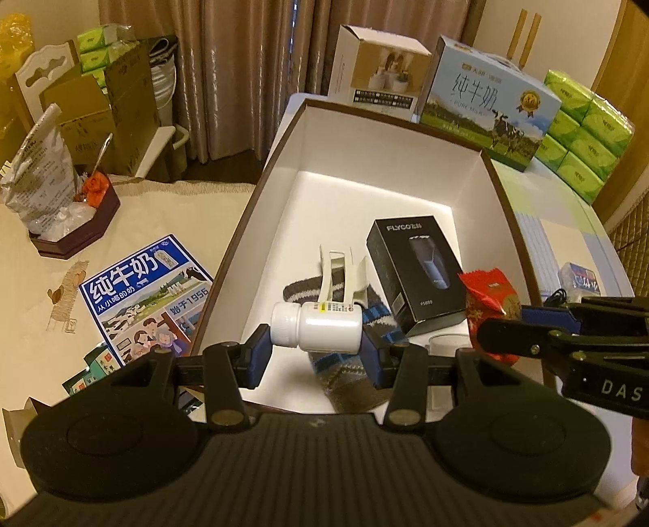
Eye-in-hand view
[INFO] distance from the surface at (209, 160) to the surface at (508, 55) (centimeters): 152.5
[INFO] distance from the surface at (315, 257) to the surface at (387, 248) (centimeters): 8.0
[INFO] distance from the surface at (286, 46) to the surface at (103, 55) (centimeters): 77.5
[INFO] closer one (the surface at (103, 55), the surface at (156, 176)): surface at (103, 55)
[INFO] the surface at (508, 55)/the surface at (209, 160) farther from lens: surface at (209, 160)
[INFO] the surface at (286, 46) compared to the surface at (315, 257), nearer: surface at (315, 257)
